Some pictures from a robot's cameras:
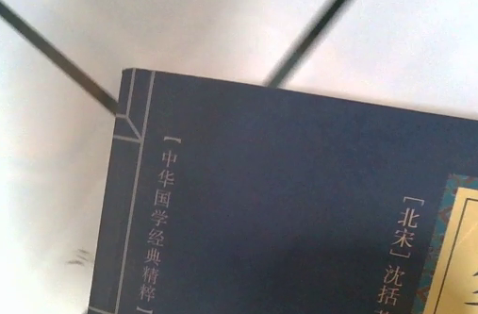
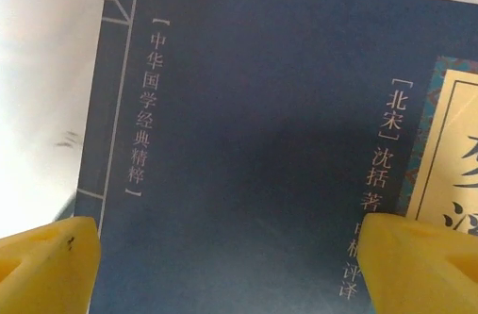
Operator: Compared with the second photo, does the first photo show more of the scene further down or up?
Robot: up
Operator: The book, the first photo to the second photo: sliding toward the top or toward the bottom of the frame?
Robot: toward the top
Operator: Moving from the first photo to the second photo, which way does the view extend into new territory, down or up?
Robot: down
